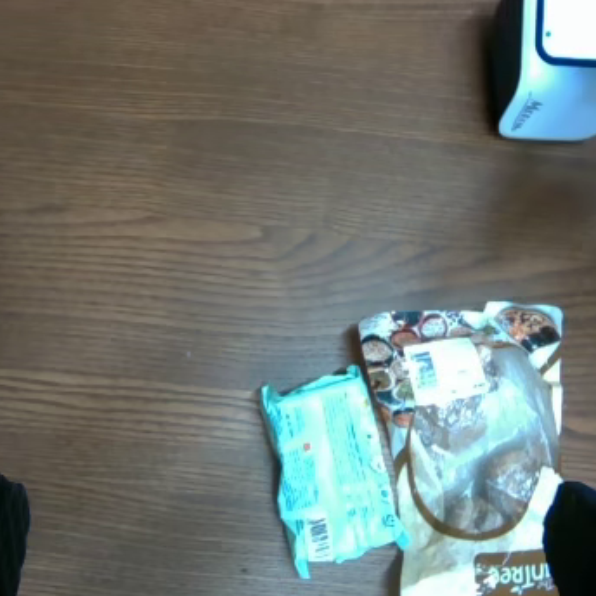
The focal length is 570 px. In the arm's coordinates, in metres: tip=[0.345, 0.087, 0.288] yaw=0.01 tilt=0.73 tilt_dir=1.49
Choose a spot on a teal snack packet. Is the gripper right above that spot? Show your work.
Teal snack packet: at (336, 510)
Spot straight below the gripper: (239, 471)
Error right in the image: about 0.062 m
Error up in the image: about -0.023 m
Image right, in the arm's axes = (cos(yaw), sin(yaw)) = (cos(0.01), sin(0.01)) = (1.000, 0.010)
Image up, in the arm's axes = (-sin(yaw), cos(yaw)) = (-0.010, 1.000)
Move = error right * image right + error up * image up = 0.062 * (1.000, 0.010) + (-0.023) * (-0.010, 1.000) = (0.062, -0.022) m
Goal = tip + move = (0.345, 0.087) + (0.062, -0.022) = (0.407, 0.065) m
Distance to move = sqrt(0.062^2 + (-0.022)^2) = 0.066 m
Lined up (within 0.02 m)? 0.066 >= 0.02, so no
